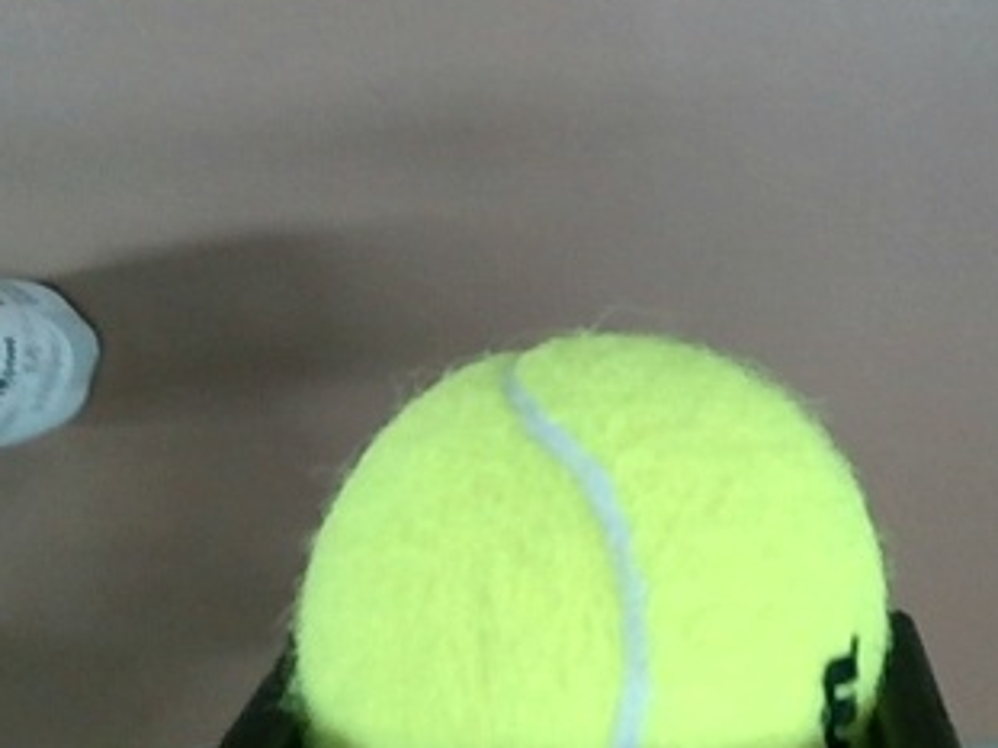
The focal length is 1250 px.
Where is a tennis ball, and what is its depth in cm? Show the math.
Position in the image: (592, 611)
Opposite edges: (306, 737), (882, 568)
Apparent size = √((882 − 306)² + (737 − 568)²) = 600 px
True size ≈ 6.4 cm
Distance = focal length × true size / apparent size = 1250 × 6.4 / 600 = 13.3 cm
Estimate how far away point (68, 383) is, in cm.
56.6
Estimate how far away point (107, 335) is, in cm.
59.1
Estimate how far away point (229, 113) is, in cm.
57.2
